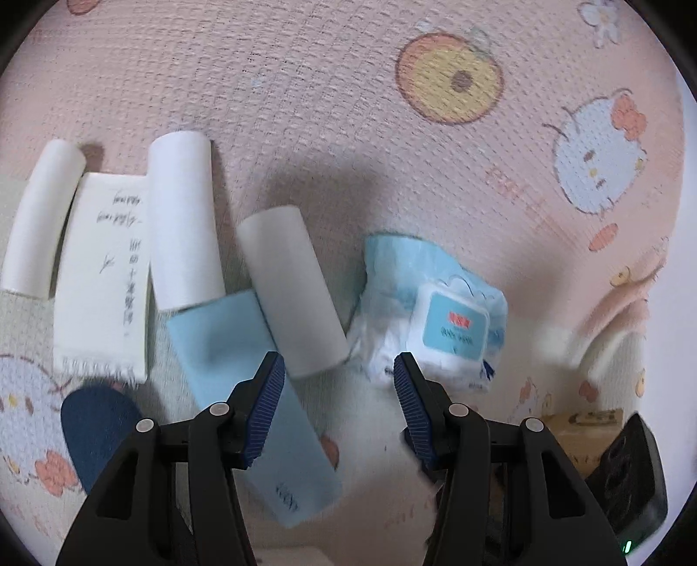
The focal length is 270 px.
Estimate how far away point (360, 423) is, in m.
0.202
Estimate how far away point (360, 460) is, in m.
0.195
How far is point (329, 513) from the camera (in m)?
0.170
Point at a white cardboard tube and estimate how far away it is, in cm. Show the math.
Pixel: (289, 296)
Edges: (262, 210), (321, 372)
Size in pixels = sqrt((321 - 262)^2 + (372 - 210)^2) = 172 px
Physical size: about 9.3 cm
Distance from the camera = focal length * physical size / size in pixels = 270 * 9.3 / 172 = 14.6 cm
